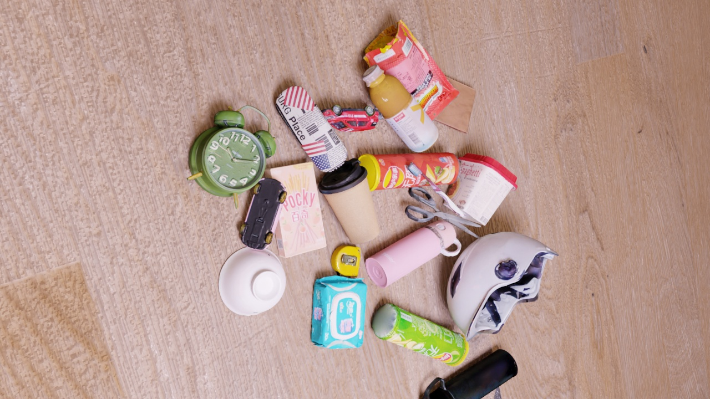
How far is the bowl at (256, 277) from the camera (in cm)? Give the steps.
Endpoints: (248, 246), (248, 316)
Actual size ~ 11.4 cm
Size in the image = 316 - 246 = 70 px
Focal length ~ 510 px
Distance from the camera = focal length * actual size / size in the image = 510 * 11.4 / 70 = 83.1 cm
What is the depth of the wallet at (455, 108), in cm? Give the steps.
Endpoints: (463, 83), (450, 127)
Actual size ~ 9.9 cm
Size in the image = sqrt((463 - 450)**2 + (127 - 83)**2) = 46 px
Distance from the camera = focal length * actual size / size in the image = 510 * 9.9 / 46 = 109.8 cm
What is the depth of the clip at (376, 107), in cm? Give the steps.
Endpoints: (369, 94), (384, 119)
Actual size ~ 5.7 cm
Size in the image = sqrt((384 - 369)**2 + (119 - 94)**2) = 29 px
Distance from the camera = focal length * actual size / size in the image = 510 * 5.7 / 29 = 100.2 cm
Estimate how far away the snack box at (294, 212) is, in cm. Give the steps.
Endpoints: (288, 165), (302, 253)
Actual size ~ 15.8 cm
Size in the image = sqrt((302 - 288)**2 + (253 - 165)**2) = 89 px
Distance from the camera = focal length * actual size / size in the image = 510 * 15.8 / 89 = 90.5 cm
